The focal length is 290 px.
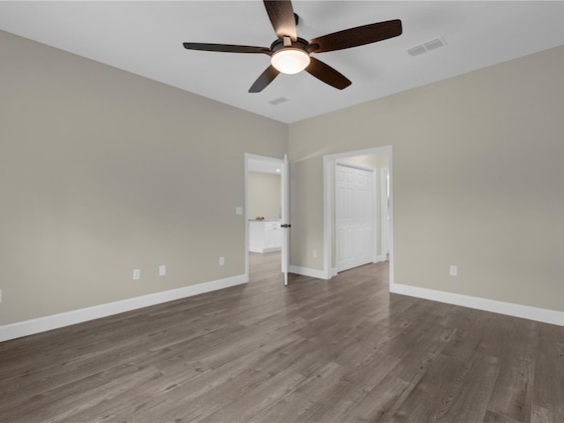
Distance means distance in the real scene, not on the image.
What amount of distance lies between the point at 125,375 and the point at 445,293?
3.75 m

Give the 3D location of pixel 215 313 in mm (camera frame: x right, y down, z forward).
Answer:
(-812, 1242, 3504)

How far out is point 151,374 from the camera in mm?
2222

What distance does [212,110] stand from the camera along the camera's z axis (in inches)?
178

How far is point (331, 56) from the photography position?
126 inches

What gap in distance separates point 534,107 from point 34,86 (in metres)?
5.39

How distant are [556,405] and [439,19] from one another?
3.10 metres

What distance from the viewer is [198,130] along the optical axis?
4.36 m

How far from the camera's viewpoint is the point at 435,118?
12.9 ft

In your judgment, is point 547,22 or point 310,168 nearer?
point 547,22

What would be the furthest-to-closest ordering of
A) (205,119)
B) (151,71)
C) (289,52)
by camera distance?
(205,119)
(151,71)
(289,52)

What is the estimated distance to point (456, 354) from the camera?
248 cm

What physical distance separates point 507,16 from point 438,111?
139 centimetres

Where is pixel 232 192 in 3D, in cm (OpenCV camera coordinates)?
(-82, -32, 477)

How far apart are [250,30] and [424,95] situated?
262 centimetres

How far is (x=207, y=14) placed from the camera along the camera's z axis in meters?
2.55

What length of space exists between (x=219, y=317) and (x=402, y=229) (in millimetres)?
2835

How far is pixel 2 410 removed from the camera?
71.8 inches

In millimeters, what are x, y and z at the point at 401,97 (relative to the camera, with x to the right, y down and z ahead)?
(1768, -1686, 4245)

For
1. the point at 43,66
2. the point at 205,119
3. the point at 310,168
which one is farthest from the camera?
the point at 310,168

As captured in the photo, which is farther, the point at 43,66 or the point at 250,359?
the point at 43,66

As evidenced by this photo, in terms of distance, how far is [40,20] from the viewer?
267cm

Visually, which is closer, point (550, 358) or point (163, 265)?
point (550, 358)
